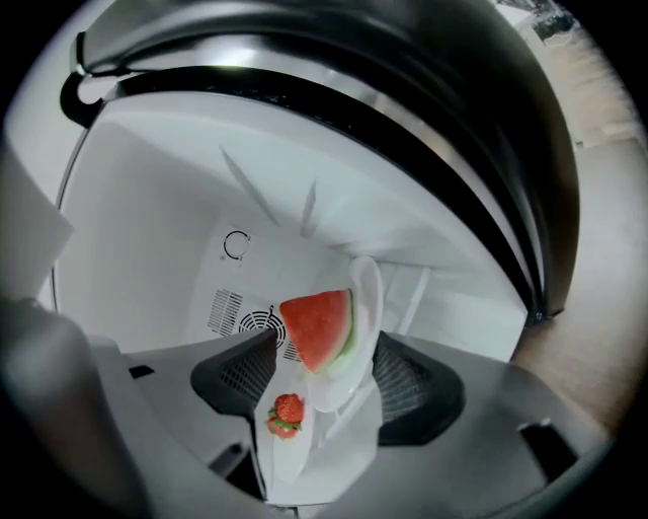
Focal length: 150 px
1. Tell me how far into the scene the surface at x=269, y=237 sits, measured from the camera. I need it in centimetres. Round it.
24
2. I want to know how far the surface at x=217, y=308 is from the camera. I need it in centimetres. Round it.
23
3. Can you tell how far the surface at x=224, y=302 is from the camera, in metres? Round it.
0.23
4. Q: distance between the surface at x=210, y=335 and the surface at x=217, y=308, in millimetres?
59
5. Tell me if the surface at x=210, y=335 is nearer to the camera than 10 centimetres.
no
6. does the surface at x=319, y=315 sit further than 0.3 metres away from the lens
no
